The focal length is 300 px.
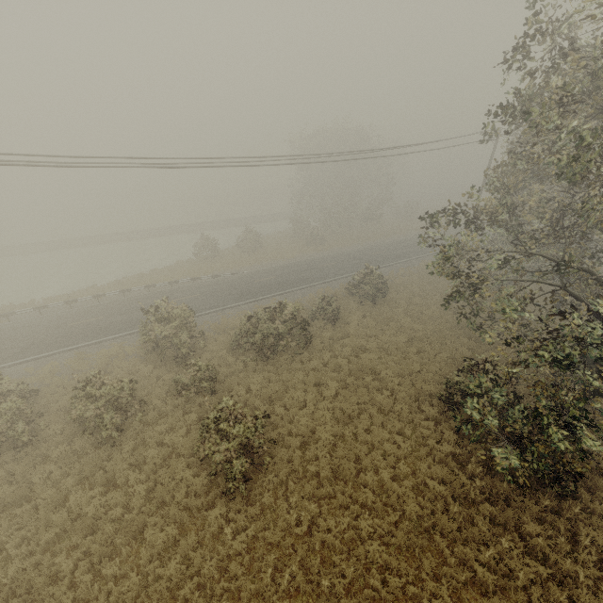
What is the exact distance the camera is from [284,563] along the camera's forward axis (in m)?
8.83

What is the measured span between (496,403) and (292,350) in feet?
34.6

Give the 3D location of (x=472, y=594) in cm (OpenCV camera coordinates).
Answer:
(453, 775, 798)

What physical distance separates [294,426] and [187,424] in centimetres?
490

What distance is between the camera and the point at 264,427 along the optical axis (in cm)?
1178

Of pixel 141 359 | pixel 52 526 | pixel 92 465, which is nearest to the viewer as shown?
pixel 52 526

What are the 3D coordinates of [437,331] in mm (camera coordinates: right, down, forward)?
(8770, 1912, 19422)

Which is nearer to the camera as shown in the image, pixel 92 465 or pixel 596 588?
pixel 596 588

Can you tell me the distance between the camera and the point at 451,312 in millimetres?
21484

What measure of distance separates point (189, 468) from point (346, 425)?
6.61m

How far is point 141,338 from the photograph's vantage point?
16.8 m

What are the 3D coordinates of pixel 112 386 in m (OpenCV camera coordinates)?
(-7.94, 3.59, 12.68)

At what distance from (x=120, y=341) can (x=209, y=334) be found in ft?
19.7

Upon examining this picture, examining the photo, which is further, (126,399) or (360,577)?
(126,399)

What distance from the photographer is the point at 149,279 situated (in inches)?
1236

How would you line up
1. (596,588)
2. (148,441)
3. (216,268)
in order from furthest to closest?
(216,268)
(148,441)
(596,588)

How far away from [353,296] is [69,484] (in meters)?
19.6

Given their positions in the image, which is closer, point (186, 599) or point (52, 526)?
point (186, 599)

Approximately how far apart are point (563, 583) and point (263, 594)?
808cm

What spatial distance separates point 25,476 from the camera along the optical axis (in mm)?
11578

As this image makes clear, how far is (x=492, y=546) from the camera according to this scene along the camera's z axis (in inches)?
326

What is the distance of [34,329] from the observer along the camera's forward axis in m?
21.9
